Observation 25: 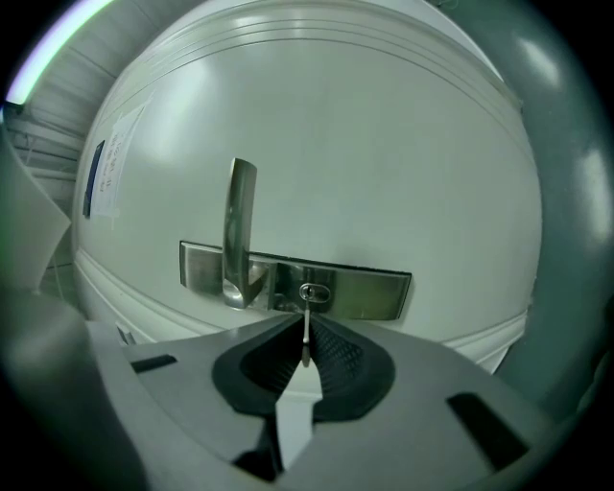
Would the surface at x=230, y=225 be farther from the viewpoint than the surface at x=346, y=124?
no
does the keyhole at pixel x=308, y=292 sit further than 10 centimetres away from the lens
yes
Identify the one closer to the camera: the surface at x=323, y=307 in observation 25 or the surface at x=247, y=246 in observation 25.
the surface at x=247, y=246 in observation 25
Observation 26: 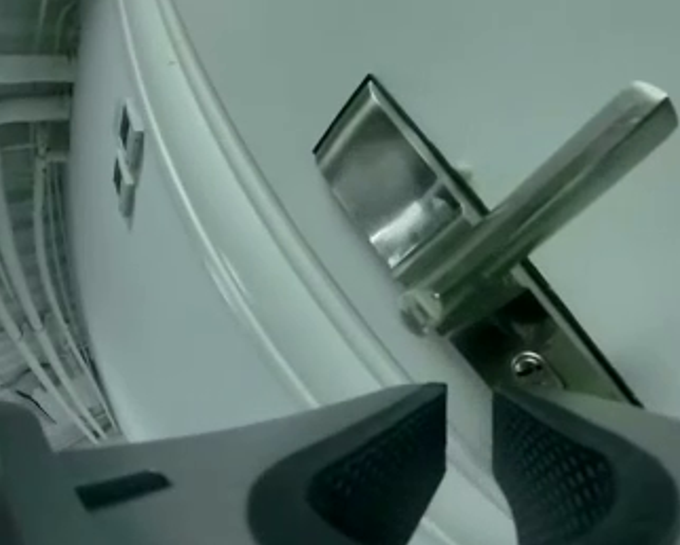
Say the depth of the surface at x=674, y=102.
approximately 7.4 centimetres
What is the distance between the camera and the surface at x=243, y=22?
approximately 24.6 centimetres
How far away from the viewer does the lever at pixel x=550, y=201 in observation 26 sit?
approximately 7.9 centimetres
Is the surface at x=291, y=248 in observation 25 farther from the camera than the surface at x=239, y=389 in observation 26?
no
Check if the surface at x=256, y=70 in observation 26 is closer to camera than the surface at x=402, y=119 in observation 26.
no
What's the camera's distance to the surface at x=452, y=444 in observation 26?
approximately 23.3 centimetres
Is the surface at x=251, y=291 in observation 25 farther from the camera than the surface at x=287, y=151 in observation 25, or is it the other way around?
the surface at x=287, y=151 in observation 25
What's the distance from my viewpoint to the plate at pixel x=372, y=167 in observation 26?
approximately 18.7 centimetres
